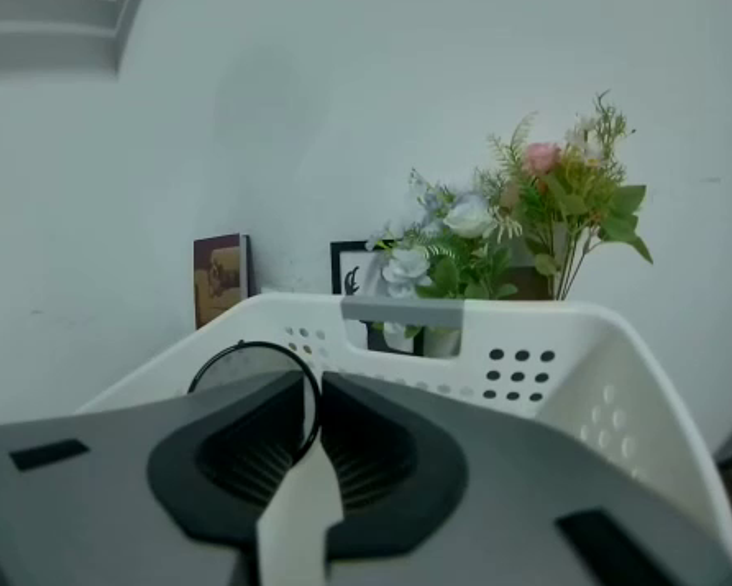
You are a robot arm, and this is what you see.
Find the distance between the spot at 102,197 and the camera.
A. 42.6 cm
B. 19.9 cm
A

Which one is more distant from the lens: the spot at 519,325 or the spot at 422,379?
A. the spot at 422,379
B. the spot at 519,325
A

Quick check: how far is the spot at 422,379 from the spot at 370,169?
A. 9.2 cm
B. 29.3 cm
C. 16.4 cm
B

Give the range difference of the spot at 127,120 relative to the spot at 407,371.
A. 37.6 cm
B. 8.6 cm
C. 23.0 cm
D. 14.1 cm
C

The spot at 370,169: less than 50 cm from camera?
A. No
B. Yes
B

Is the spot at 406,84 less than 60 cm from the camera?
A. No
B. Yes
B

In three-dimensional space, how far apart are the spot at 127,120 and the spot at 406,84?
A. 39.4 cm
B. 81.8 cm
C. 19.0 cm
B

